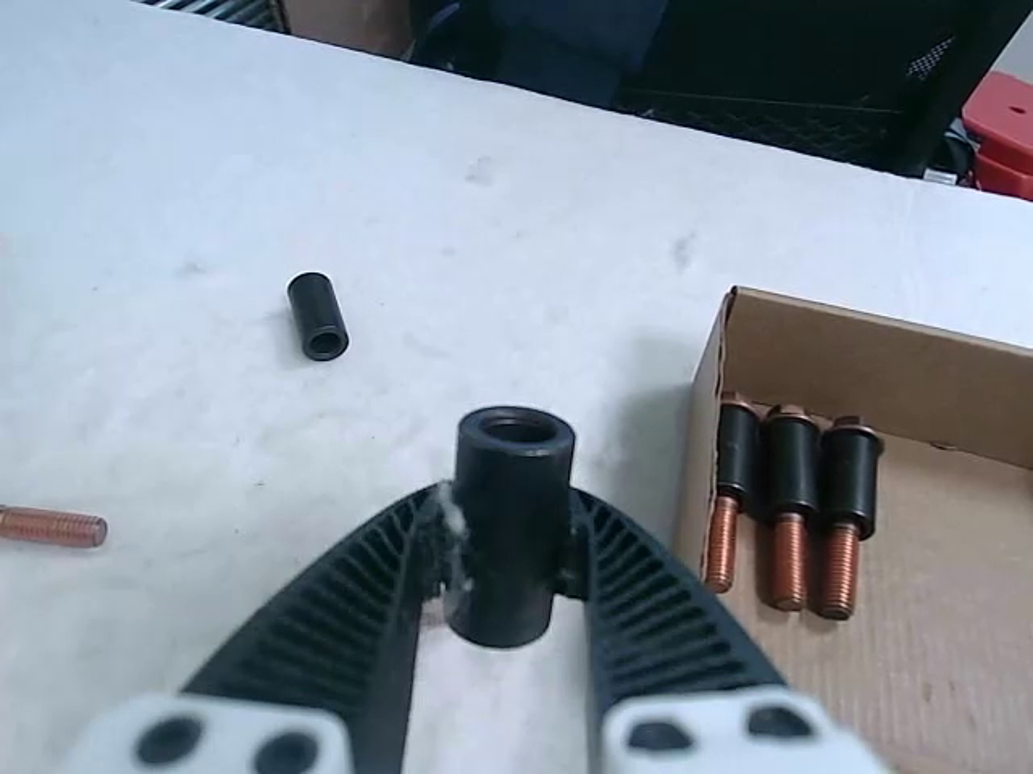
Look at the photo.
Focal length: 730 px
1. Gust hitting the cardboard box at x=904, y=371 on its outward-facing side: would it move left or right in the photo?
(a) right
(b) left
b
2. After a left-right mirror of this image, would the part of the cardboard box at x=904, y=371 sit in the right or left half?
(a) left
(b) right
a
